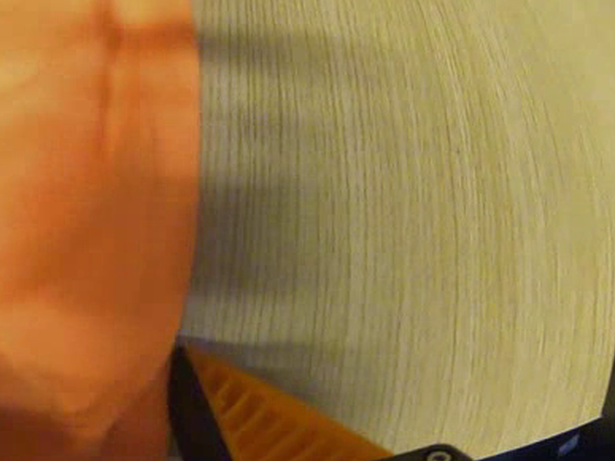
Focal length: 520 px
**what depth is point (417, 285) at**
Roughly 181 mm.

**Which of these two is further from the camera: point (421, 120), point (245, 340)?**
Point (421, 120) sits farther back.

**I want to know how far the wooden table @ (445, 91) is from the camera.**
Roughly 209 mm from the viewpoint.

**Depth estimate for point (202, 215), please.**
154 mm.

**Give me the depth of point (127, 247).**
Maybe 141 mm.

